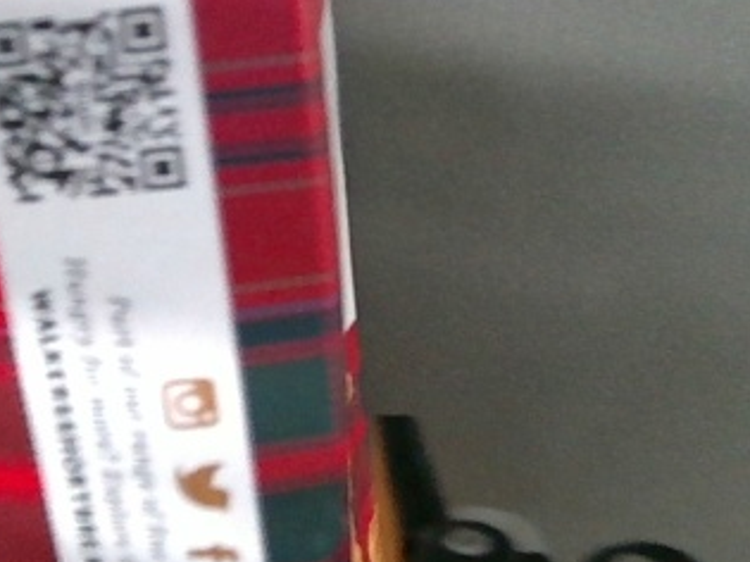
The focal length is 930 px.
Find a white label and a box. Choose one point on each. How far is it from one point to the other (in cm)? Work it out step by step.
White label: at (79, 70), depth ≈ 7.9 cm
Box: at (75, 10), depth ≈ 7.7 cm
Offset across the image ≈ 0.5 cm
Depth offset = 7.9 − 7.7 = 0.2 cm
Straight-line distance = √(offset across the image² + depth offset²) = √(0.5² + 0.2²) = 0.5 cm
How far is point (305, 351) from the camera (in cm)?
8.9
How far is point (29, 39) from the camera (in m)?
0.078
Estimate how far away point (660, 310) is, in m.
0.188
